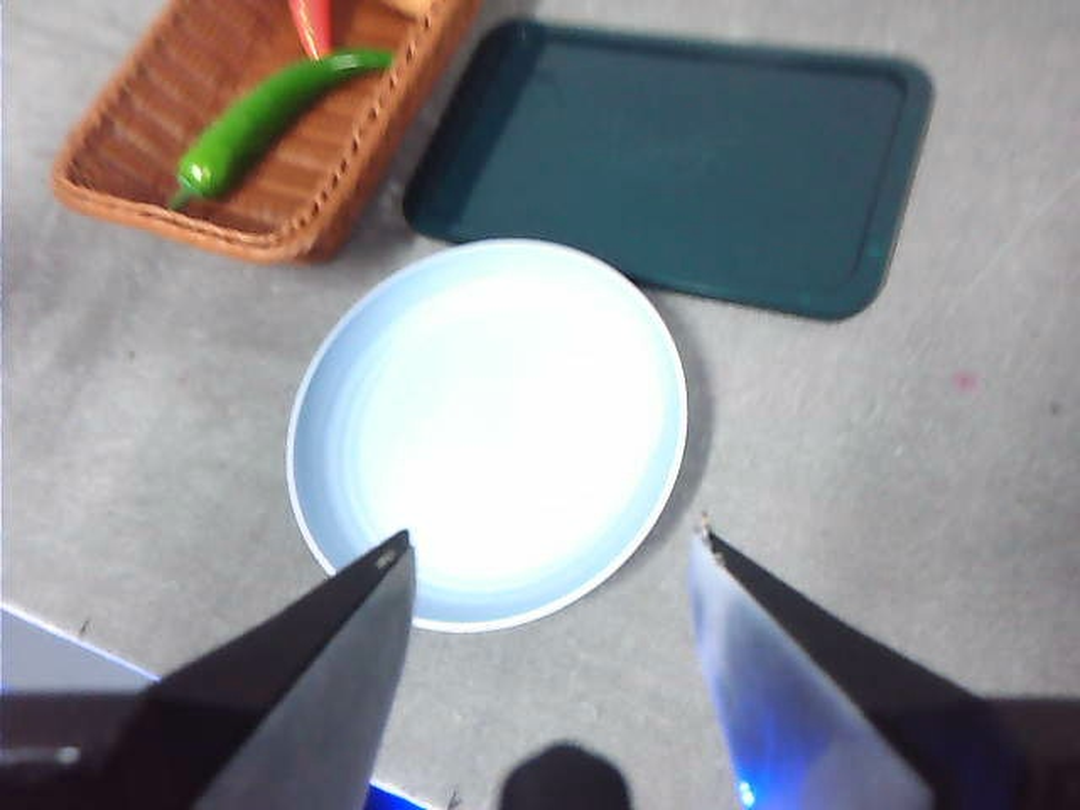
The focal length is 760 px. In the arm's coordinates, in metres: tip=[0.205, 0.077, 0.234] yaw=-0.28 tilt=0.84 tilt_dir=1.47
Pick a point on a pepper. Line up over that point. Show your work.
Pepper: pixel (233, 142)
Where the gripper would land: (652, 701)
Error right in the image ~ -0.226 m
Error up in the image ~ 0.306 m
Image right, in the arm's axes = (cos(yaw), sin(yaw)) = (cos(-0.28), sin(-0.28)) = (0.961, -0.276)
Image up, in the arm's axes = (-sin(yaw), cos(yaw)) = (0.276, 0.961)
Move = error right * image right + error up * image up = -0.226 * (0.961, -0.276) + 0.306 * (0.276, 0.961) = (-0.133, 0.356) m
Goal = tip + move = (0.205, 0.077) + (-0.133, 0.356) = (0.072, 0.433) m
Length of the move = sqrt((-0.133)**2 + 0.356**2) = 0.380 m
Already lined up (within 0.02 m)? 0.380 >= 0.02, so no
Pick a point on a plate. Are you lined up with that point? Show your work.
Plate: pixel (490, 409)
Where the gripper would land: (652, 701)
Error right in the image ~ -0.076 m
Error up in the image ~ 0.141 m
Image right, in the arm's axes = (cos(yaw), sin(yaw)) = (cos(-0.28), sin(-0.28)) = (0.961, -0.276)
Image up, in the arm's axes = (-sin(yaw), cos(yaw)) = (0.276, 0.961)
Move = error right * image right + error up * image up = -0.076 * (0.961, -0.276) + 0.141 * (0.276, 0.961) = (-0.034, 0.156) m
Goal = tip + move = (0.205, 0.077) + (-0.034, 0.156) = (0.171, 0.233) m
Length of the move = sqrt((-0.034)**2 + 0.156**2) = 0.160 m
Lined up (within 0.02 m)? 0.160 >= 0.02, so no
